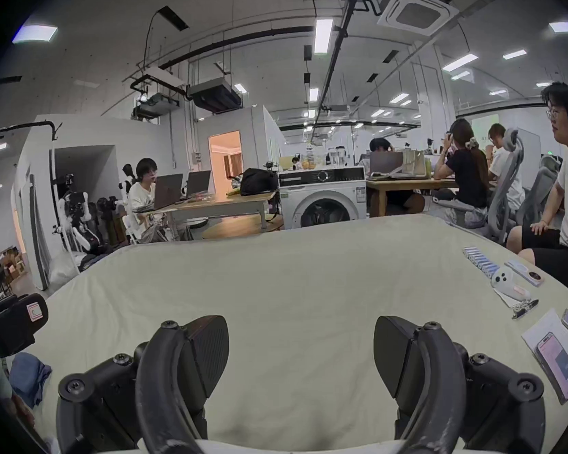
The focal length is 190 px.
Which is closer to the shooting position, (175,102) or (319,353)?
(319,353)

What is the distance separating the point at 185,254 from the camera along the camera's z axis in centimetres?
80.7

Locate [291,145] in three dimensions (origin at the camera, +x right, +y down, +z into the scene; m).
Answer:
(0.281, -3.339, 7.532)

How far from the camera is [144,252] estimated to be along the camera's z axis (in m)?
0.899

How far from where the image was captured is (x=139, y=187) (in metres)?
1.479

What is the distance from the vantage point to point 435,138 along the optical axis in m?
4.279

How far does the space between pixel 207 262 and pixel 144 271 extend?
288mm

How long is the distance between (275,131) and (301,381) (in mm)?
7721

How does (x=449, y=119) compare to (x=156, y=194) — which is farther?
(x=449, y=119)

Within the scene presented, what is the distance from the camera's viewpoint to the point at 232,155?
20.746 feet

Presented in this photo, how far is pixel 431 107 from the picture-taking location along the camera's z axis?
4.040 metres

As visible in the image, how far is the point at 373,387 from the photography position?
189 mm

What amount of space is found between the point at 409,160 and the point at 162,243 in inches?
68.84

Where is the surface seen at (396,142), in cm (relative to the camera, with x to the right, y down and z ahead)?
(454.1, -351.7, 661.7)

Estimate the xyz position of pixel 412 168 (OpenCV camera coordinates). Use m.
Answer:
(0.909, -0.429, 1.148)

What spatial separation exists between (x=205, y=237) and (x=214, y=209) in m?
0.428

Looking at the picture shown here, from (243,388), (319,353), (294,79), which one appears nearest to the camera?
(243,388)

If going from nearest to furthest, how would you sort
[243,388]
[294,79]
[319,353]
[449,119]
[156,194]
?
[243,388] < [319,353] < [156,194] < [449,119] < [294,79]

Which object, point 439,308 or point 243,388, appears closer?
point 243,388

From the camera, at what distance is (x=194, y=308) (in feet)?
1.389

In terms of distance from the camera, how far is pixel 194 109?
5277 millimetres

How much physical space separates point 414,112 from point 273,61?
6044 millimetres

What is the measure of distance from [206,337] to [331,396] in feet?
0.749
